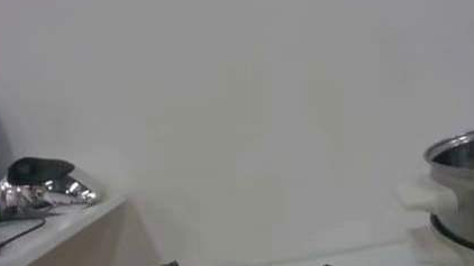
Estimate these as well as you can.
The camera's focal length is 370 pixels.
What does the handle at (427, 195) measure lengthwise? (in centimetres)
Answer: approx. 5.9 cm
